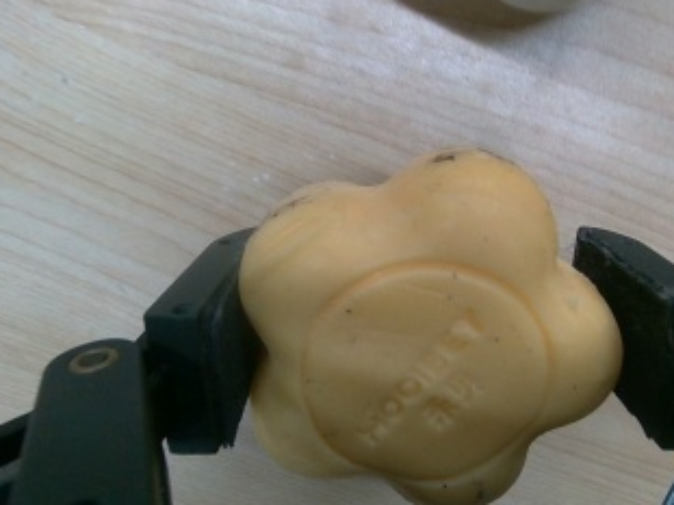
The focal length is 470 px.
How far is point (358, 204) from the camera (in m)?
0.066
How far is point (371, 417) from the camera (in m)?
0.067
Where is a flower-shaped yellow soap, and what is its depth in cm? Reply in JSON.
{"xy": [438, 334], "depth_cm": 6.4}
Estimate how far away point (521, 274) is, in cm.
6.4
